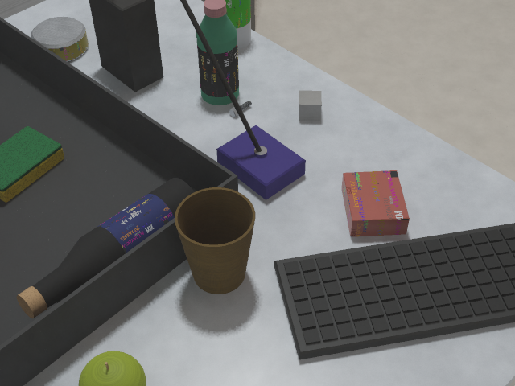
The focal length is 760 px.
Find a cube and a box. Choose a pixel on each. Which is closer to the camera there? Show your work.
Cube: pixel (310, 106), depth ≈ 106.0 cm
Box: pixel (374, 203), depth ≈ 92.5 cm
Depths: 92.5 < 106.0
Closer: box
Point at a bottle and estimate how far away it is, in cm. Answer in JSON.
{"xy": [223, 51], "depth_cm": 104.2}
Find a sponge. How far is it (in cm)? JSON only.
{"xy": [26, 161], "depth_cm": 98.7}
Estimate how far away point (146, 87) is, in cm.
113.9
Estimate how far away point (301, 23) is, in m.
2.342
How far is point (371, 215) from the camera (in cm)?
91.1
